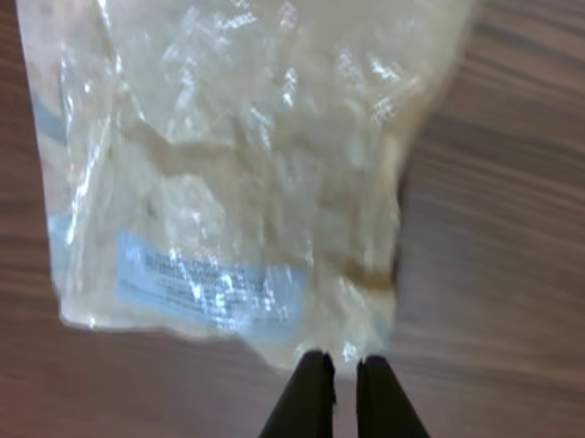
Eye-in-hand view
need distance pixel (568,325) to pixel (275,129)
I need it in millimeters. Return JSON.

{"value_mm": 150}

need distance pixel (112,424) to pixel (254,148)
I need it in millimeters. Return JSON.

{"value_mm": 194}

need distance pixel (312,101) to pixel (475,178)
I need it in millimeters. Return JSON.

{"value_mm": 69}

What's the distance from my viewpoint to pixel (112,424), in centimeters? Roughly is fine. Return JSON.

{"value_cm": 31}

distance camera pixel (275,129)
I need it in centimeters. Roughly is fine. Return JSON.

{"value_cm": 20}

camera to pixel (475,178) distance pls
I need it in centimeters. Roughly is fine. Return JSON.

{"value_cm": 19}

